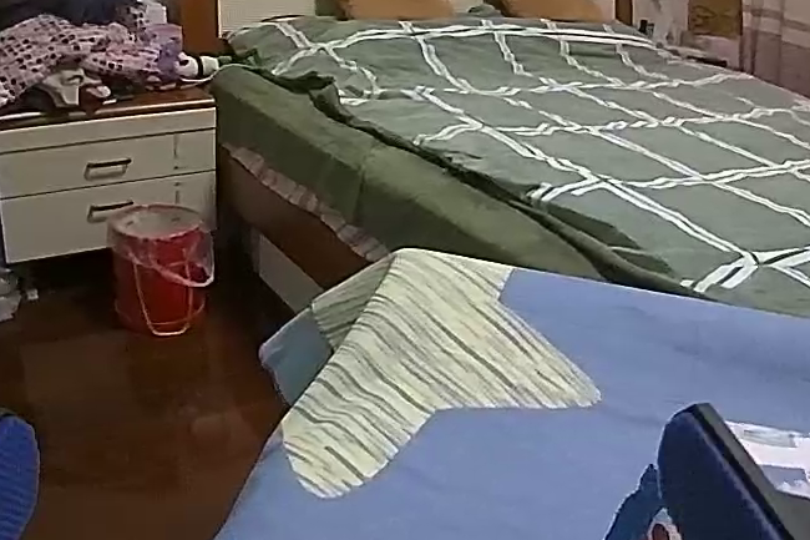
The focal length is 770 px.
Question: Moving the green checked cover @ (715, 182) which way, left or right, would make it more off-centre in the picture?
Answer: right

Question: Which half of the photo, left or right, would you crop off to keep the small red bucket @ (161, 250)?
Answer: right

